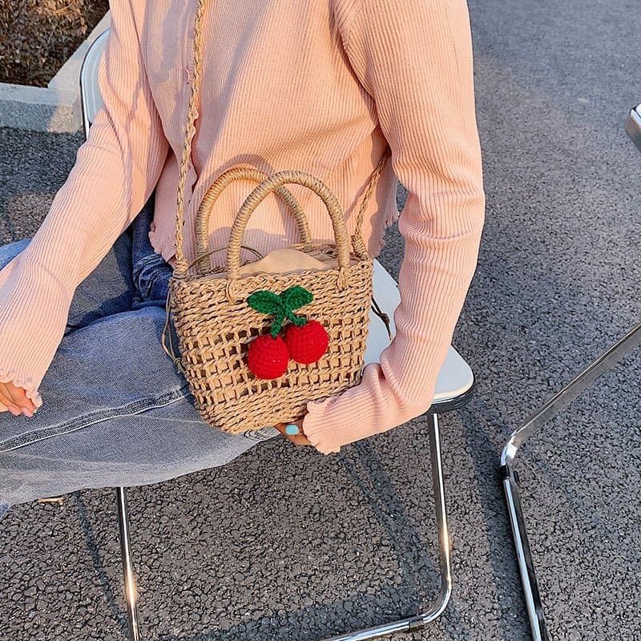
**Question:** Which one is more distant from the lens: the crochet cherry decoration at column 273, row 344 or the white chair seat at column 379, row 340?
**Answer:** white chair seat

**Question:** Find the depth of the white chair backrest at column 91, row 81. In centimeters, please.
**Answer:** 145.6

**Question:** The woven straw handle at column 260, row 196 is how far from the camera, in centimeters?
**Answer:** 101.0

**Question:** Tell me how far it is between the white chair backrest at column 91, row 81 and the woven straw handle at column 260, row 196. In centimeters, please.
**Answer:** 55.2

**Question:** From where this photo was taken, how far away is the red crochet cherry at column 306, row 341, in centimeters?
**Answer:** 101.8

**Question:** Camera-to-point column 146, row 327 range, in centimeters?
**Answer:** 110.6

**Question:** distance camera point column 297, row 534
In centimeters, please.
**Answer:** 151.9

